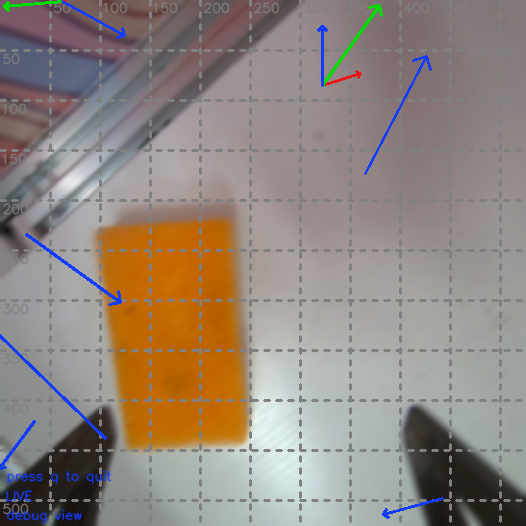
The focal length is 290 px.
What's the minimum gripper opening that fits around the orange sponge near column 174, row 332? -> The true width of the orange sponge near column 174, row 332 is 69 millimeters.
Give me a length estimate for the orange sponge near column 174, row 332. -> Along its longest axis, the orange sponge near column 174, row 332 measures 115 millimeters.
